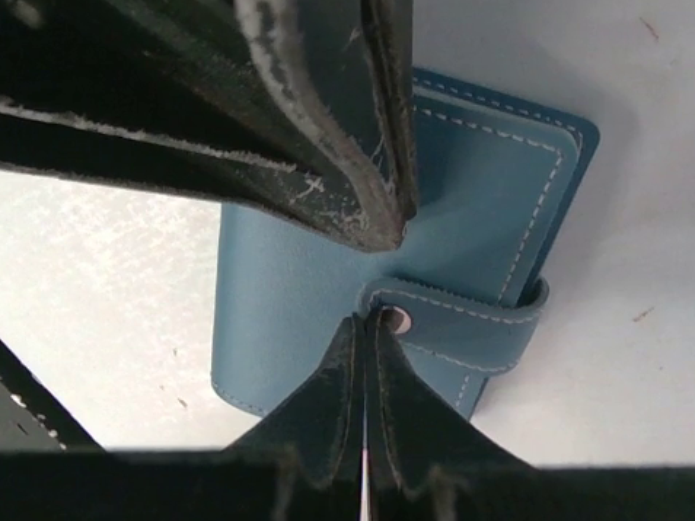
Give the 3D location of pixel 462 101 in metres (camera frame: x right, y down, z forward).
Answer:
(0.023, -0.032, 0.126)

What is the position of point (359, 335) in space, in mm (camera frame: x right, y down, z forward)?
(3, 15, 130)

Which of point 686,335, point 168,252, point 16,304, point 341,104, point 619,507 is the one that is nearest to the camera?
point 619,507

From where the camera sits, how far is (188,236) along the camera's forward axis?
7.06 inches

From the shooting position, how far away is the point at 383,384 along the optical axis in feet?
0.33

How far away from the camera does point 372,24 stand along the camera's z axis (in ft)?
0.24

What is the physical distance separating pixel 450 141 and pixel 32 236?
138 millimetres

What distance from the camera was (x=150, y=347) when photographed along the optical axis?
212 mm

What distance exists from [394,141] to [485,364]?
0.07m

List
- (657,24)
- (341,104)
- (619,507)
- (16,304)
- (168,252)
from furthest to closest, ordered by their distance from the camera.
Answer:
(16,304), (168,252), (657,24), (341,104), (619,507)

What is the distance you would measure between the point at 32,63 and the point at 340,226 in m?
0.06

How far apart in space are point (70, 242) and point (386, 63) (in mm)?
143

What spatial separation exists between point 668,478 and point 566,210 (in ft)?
0.37

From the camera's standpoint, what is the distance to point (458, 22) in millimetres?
127

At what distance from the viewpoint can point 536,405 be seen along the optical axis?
0.18 m

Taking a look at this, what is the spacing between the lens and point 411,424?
0.276 feet

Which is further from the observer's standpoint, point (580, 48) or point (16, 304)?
point (16, 304)

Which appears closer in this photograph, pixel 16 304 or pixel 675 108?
pixel 675 108

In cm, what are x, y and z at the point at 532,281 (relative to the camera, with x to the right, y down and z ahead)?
(4.3, 0.5, 14.4)

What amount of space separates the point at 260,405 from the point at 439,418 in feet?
0.33

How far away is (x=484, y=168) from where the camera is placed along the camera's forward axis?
12.6 cm

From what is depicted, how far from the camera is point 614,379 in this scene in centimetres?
16.9

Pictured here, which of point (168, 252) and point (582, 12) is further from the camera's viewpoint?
point (168, 252)
